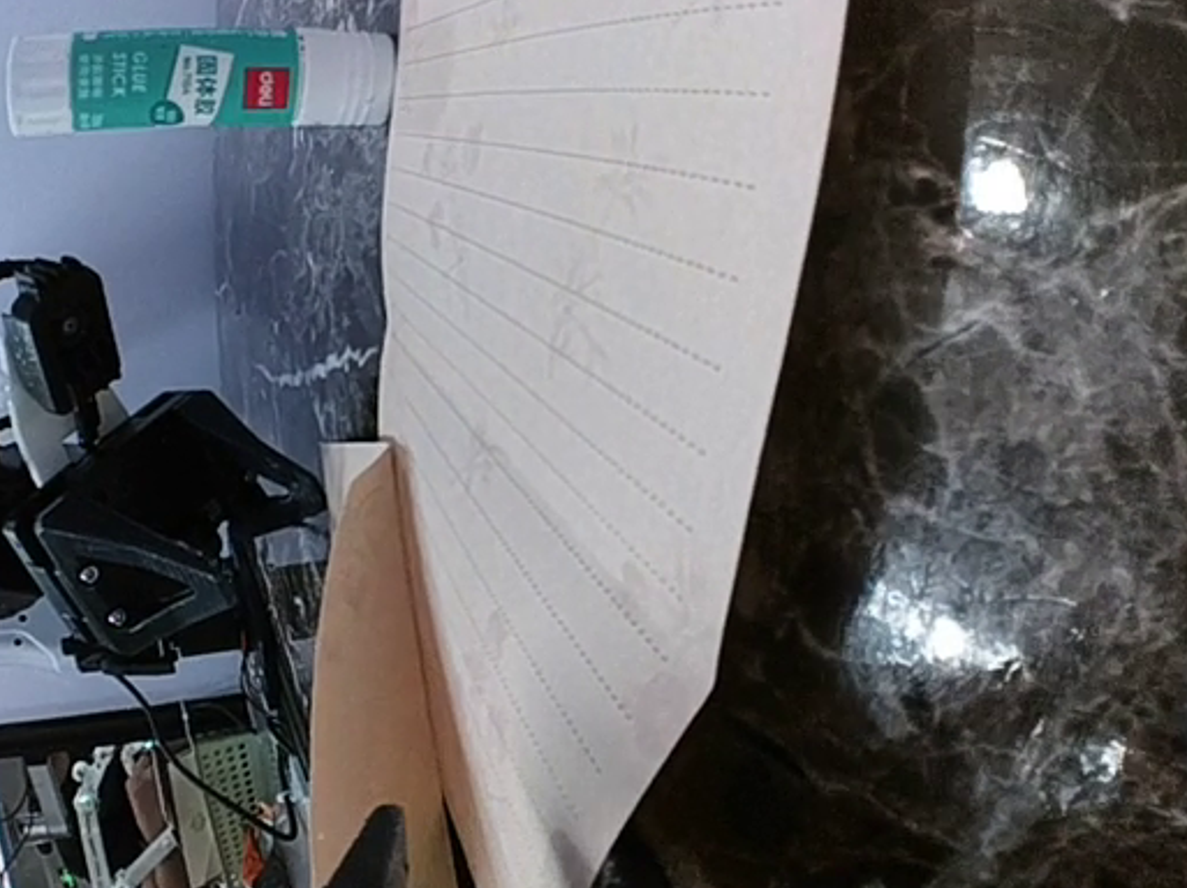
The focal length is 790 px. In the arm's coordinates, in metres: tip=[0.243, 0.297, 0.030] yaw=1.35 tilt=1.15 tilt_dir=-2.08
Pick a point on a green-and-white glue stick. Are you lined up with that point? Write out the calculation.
Green-and-white glue stick: at (91, 79)
Where the gripper would land if lowered vertically: (642, 790)
Error right in the picture ≈ -0.126 m
Error up in the picture ≈ 0.124 m
Picture right, in the arm's axes = (cos(yaw), sin(yaw)) = (cos(1.35), sin(1.35)) = (0.219, 0.976)
Picture up, in the arm's axes = (-sin(yaw), cos(yaw)) = (-0.976, 0.219)
Move = error right · picture right + error up · picture up = -0.126 · (0.219, 0.976) + 0.124 · (-0.976, 0.219) = (-0.149, -0.096) m
New position = tip + move = (0.243, 0.297) + (-0.149, -0.096) = (0.094, 0.201) m
Distance to move = √((-0.149)² + (-0.096)²) = 0.177 m
Lined up (within 0.02 m)? 0.177 ≥ 0.02, so no
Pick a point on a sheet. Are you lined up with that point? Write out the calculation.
Sheet: at (616, 68)
Where the gripper would land if lowered vertically: (642, 790)
Error right in the picture ≈ -0.009 m
Error up in the picture ≈ 0.096 m
Picture right, in the arm's axes = (cos(yaw), sin(yaw)) = (cos(1.35), sin(1.35)) = (0.219, 0.976)
Picture up, in the arm's axes = (-sin(yaw), cos(yaw)) = (-0.976, 0.219)
Move = error right · picture right + error up · picture up = -0.009 · (0.219, 0.976) + 0.096 · (-0.976, 0.219) = (-0.096, 0.012) m
New position = tip + move = (0.243, 0.297) + (-0.096, 0.012) = (0.147, 0.309) m
Distance to move = √((-0.096)² + 0.012²) = 0.097 m
Lined up (within 0.02 m)? 0.097 ≥ 0.02, so no
